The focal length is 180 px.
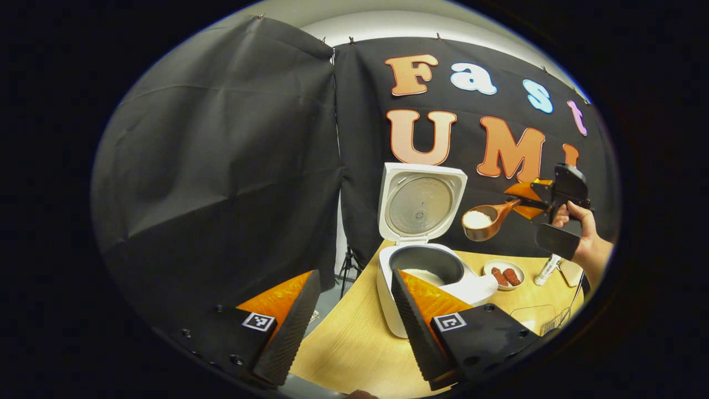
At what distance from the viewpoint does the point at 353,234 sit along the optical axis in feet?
3.564

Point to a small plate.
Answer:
(504,274)

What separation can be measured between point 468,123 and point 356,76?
2.199 ft

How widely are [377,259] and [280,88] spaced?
0.855 m

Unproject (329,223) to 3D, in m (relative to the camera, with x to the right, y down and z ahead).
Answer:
(-0.133, 0.127, 0.962)

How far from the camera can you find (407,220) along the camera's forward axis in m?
0.473

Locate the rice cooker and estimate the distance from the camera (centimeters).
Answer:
[427,276], 46.7 centimeters

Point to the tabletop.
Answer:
(354, 349)

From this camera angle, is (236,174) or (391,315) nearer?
(391,315)

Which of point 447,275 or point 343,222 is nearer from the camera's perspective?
point 447,275

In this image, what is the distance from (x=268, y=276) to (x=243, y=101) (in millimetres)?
707

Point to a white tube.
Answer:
(545, 270)

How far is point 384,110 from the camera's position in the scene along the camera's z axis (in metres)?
0.791

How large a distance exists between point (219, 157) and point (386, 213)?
491 mm

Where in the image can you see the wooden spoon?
(487, 220)

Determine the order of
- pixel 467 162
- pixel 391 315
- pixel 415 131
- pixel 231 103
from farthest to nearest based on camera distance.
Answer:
1. pixel 415 131
2. pixel 467 162
3. pixel 231 103
4. pixel 391 315

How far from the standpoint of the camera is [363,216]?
103.6 cm

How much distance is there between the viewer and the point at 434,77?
1.921ft

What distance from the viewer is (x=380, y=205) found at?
44.3 cm

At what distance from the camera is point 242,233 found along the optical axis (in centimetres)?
46.5

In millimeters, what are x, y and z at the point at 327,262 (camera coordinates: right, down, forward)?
(-164, 429, 1056)

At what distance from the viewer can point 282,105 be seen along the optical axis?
0.533 meters
